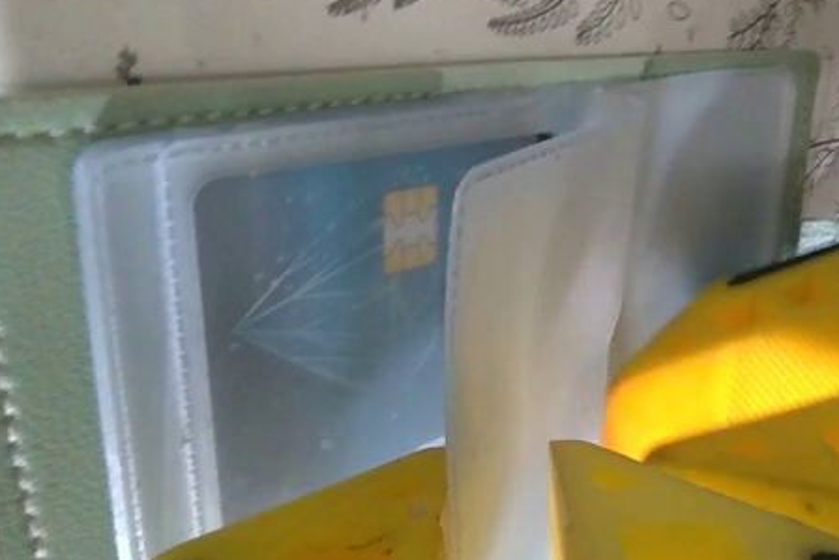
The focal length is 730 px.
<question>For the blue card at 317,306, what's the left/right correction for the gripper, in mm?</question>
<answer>Should be 25 millimeters to the left.</answer>
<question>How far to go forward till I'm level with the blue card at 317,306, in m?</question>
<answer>That'd be 0.012 meters.</answer>
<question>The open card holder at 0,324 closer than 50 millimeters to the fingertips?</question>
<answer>No</answer>
